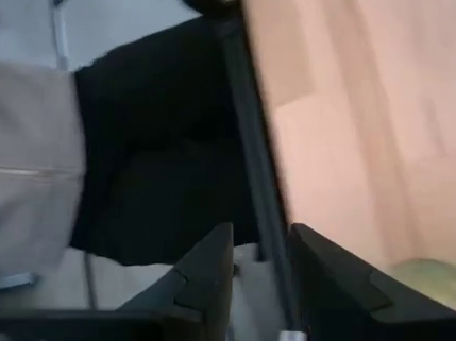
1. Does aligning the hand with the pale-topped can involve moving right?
yes
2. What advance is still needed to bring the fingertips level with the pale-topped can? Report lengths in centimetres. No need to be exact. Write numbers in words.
nine centimetres
